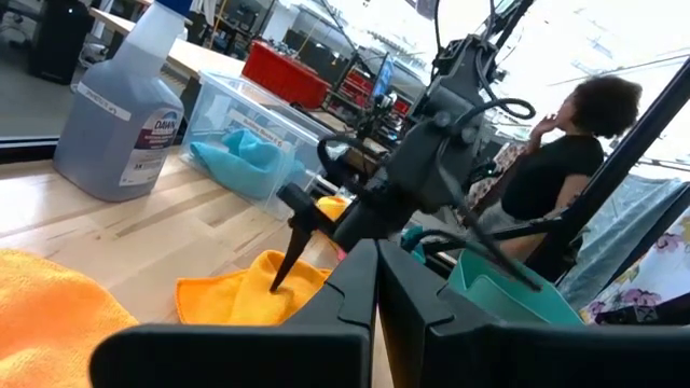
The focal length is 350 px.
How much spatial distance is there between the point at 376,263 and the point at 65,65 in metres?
3.625

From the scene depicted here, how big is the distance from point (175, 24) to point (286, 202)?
0.221 metres

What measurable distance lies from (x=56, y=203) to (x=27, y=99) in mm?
2762

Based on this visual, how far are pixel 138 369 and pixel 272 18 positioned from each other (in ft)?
17.420

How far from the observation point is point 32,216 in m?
0.313

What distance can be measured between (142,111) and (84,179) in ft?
0.333

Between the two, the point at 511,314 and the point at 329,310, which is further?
the point at 511,314

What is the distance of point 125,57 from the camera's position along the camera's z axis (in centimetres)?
35.8

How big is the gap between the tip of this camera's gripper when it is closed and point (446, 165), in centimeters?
19.2

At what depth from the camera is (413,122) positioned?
0.335 metres

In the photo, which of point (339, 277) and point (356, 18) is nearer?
point (339, 277)

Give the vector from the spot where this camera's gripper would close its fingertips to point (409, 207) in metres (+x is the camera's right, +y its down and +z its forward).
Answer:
(0.047, -0.009, 0.215)

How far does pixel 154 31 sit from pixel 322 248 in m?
0.377

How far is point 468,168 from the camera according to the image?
0.937ft

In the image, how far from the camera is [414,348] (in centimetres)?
6.8

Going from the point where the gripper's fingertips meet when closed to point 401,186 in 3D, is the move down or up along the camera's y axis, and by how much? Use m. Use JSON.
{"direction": "up", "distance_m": 0.027}

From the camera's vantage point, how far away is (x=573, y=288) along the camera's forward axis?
9.287 ft

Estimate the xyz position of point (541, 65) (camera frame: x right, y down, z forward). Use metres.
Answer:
(2.642, -1.795, 4.711)

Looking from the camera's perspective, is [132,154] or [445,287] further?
[132,154]

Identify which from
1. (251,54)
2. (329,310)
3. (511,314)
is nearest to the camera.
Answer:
(329,310)

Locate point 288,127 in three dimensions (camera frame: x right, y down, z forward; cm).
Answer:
(-8.9, -10.4, 52.7)

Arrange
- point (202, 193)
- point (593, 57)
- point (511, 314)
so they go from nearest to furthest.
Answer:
point (511, 314), point (202, 193), point (593, 57)

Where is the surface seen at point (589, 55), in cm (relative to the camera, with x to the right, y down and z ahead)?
(294.6, -172.7, 421.2)

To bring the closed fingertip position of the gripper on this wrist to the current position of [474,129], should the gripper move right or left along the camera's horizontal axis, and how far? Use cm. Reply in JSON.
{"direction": "right", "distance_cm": 9.8}

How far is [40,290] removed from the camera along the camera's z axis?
23.7cm

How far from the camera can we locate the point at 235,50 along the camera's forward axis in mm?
4539

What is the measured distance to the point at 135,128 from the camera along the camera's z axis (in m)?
0.364
